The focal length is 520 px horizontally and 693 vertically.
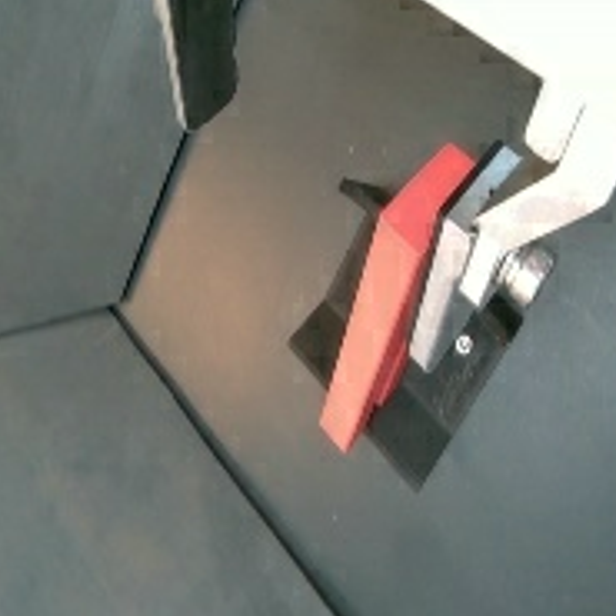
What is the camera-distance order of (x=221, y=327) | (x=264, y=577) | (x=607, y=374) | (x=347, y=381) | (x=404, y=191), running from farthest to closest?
(x=221, y=327), (x=264, y=577), (x=607, y=374), (x=347, y=381), (x=404, y=191)

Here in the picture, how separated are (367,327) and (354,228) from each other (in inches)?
5.23

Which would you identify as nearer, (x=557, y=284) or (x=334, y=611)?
(x=557, y=284)

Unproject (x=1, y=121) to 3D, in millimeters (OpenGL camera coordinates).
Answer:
(-256, 117, -418)

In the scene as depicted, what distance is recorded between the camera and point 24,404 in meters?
0.465

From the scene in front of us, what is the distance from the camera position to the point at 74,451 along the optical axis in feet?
1.481

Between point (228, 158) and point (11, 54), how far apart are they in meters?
0.182

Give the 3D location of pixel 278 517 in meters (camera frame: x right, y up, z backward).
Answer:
(-0.026, -0.135, -0.444)

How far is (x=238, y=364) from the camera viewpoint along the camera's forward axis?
0.450m

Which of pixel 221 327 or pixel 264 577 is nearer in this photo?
pixel 264 577

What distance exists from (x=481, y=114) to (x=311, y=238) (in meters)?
0.140

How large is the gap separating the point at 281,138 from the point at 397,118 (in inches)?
3.76

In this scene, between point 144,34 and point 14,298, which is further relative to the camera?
point 14,298

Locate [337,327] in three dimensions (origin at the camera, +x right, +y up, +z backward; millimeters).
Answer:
(22, -11, -393)

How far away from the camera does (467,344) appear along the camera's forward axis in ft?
1.157

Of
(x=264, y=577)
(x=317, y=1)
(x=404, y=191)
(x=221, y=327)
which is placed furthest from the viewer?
(x=221, y=327)

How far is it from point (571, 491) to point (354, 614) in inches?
7.09

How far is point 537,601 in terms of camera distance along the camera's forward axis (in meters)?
0.356

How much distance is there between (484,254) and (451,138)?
0.286 m

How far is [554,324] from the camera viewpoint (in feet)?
1.116

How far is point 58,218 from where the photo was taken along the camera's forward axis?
457 mm

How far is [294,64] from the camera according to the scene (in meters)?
0.407

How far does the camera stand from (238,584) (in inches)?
16.47
